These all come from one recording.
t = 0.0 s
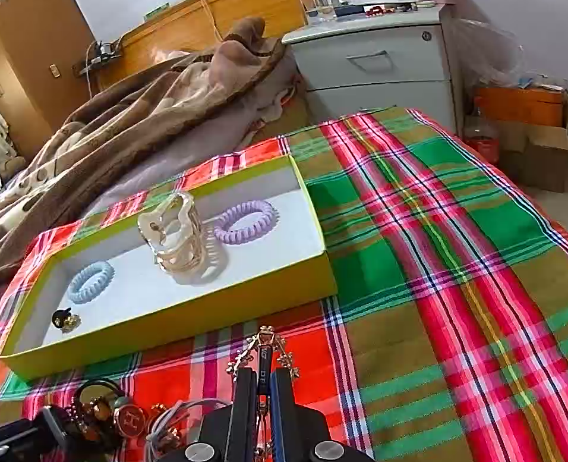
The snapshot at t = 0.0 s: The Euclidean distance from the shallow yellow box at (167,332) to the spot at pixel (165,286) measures 65 mm.
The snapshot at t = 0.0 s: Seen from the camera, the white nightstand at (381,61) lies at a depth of 799 mm.
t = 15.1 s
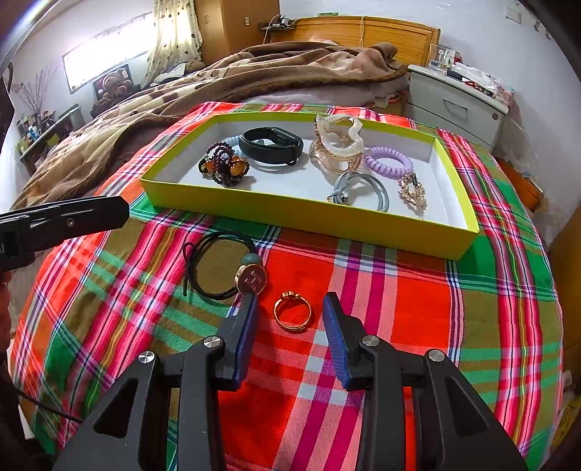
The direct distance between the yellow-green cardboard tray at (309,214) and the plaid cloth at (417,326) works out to 99 mm.
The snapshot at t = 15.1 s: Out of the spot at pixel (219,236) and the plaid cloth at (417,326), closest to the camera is the plaid cloth at (417,326).
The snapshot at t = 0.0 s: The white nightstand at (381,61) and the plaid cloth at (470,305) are 776 mm apart.
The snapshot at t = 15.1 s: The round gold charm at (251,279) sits 130 mm from the camera.
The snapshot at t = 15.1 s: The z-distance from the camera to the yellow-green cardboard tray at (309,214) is 142 mm.
